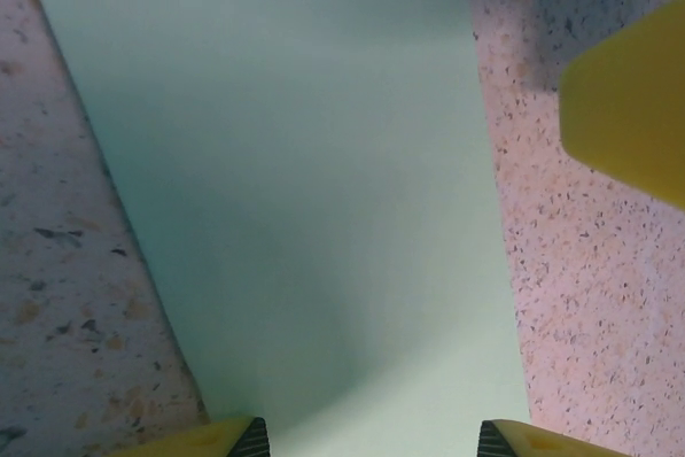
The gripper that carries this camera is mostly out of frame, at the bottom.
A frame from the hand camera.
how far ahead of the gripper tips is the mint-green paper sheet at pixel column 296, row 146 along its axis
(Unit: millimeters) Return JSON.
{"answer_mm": 30}

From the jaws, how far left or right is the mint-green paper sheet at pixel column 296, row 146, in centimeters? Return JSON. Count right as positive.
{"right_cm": -1.7}

